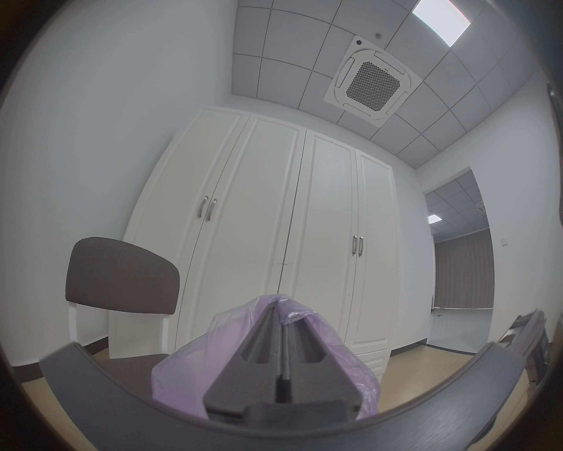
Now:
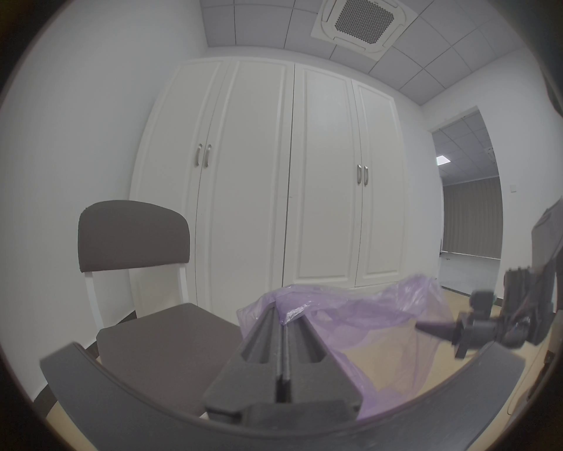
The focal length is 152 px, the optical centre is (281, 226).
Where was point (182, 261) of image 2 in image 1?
[167, 312]
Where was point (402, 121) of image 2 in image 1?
[398, 185]
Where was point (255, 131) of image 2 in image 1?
[260, 193]
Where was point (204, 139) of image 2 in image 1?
[211, 191]
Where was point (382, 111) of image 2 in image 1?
[380, 181]
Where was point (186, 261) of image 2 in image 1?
[172, 312]
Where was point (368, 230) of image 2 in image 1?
[359, 300]
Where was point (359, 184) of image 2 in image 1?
[353, 254]
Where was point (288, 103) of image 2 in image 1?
[295, 170]
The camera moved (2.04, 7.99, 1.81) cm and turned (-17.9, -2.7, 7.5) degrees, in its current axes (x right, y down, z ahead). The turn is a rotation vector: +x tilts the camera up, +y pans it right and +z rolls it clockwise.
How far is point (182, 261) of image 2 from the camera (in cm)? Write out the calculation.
In image 1: (167, 312)
Lens distortion: too large to triangulate
Depth by eye ≈ 50.4 cm
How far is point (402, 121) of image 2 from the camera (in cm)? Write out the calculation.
In image 1: (398, 185)
Lens distortion: too large to triangulate
Depth by eye ≈ 147.7 cm
